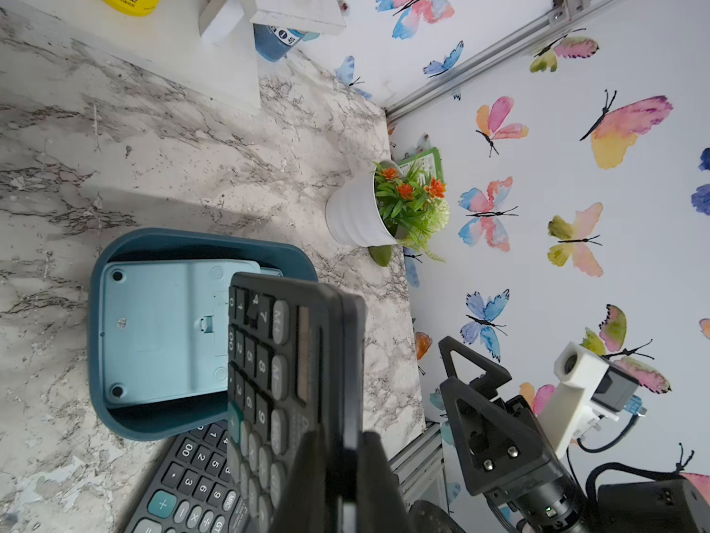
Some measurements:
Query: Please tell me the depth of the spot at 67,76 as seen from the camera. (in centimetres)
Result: 28.3cm.
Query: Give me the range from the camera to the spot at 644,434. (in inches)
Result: 22.0in.
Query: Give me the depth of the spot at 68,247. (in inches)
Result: 10.5in.
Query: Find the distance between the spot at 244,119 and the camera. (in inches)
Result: 17.4in.
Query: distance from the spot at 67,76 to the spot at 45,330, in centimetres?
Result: 21.9cm.
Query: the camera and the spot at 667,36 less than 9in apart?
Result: No.
